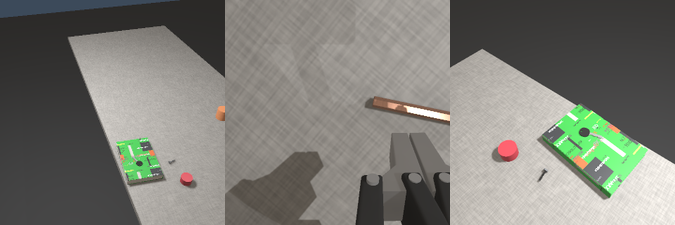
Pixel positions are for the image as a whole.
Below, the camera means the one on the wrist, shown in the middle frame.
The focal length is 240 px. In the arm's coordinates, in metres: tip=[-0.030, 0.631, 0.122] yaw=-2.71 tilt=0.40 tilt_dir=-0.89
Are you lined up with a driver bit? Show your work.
Driver bit: at (425, 112)
Where the gripper would land: (395, 122)
Gap right in the image ≈ 0.021 m
Gap up in the image ≈ 0.010 m
Image right, in the arm's axes = (cos(yaw), sin(yaw)) = (cos(-2.71), sin(-2.71)) = (-0.908, -0.418)
Image up, in the arm's axes = (-sin(yaw), cos(yaw)) = (0.418, -0.908)
Move = gap right × image right + gap up × image up = 0.021 × (-0.908, -0.418) + 0.010 × (0.418, -0.908) = (-0.015, -0.018) m
Target = tip + move = (-0.030, 0.631) + (-0.015, -0.018) = (-0.045, 0.613) m
Length of the move = √((-0.015)² + (-0.018)²) = 0.023 m
Lined up (within 0.02 m)? 0.023 ≥ 0.02, so no
